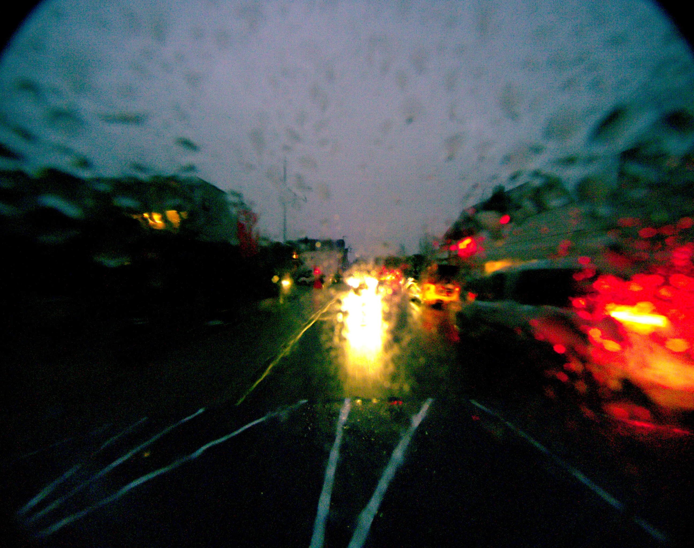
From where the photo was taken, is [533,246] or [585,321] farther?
[533,246]

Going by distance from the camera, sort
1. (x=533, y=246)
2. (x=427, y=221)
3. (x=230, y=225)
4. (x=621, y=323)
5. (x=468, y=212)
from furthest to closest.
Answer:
1. (x=468, y=212)
2. (x=230, y=225)
3. (x=427, y=221)
4. (x=533, y=246)
5. (x=621, y=323)

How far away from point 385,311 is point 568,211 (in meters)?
9.95

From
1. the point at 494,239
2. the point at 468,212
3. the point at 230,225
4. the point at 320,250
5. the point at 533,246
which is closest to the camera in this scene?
the point at 533,246

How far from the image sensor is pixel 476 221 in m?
29.1

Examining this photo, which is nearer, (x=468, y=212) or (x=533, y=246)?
(x=533, y=246)

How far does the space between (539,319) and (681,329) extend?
120 centimetres

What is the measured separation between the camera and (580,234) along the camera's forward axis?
10741mm

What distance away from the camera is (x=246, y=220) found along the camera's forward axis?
1973 cm

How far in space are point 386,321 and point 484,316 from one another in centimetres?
433

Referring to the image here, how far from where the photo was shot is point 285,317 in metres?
9.51

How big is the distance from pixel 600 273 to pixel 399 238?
4652 cm

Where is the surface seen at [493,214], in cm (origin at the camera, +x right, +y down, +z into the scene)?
(1649, -704, 2761)

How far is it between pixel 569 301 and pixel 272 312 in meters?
9.85

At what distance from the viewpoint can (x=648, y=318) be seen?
232 centimetres

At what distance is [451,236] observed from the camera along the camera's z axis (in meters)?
33.9

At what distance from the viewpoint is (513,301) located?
3.95 m

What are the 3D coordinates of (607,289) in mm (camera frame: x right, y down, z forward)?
(2808, 133, 2637)

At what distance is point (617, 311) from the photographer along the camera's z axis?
2.48m

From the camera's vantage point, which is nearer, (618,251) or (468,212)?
(618,251)

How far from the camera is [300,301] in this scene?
15003mm

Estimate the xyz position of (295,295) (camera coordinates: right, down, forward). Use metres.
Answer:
(-4.06, 1.44, 18.78)

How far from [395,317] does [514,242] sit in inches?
454
